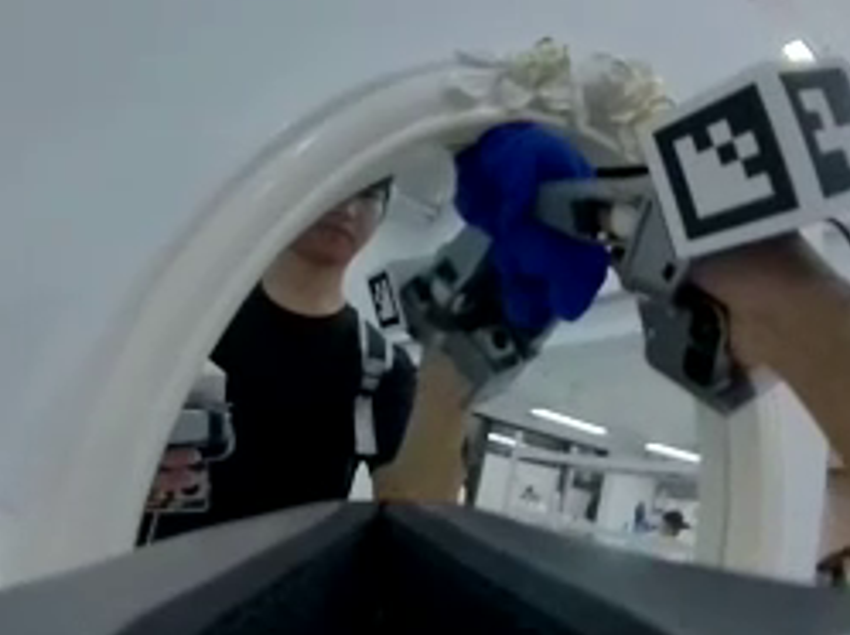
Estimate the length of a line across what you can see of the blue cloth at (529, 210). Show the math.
True size ≈ 13.0 cm
Edge pixels: (515, 123), (547, 322)
Size in the image = √((547 - 515)² + (322 - 123)²) = 202 px
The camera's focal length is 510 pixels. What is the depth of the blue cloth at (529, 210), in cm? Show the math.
Depth = focal length × true size / size in the image = 510 × 13.0 / 202 = 32.8 cm
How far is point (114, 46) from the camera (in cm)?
25.2
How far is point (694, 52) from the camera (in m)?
0.529
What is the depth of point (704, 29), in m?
0.566
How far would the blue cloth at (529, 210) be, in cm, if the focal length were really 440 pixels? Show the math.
Depth = focal length × true size / size in the image = 440 × 13.0 / 202 = 28.3 cm
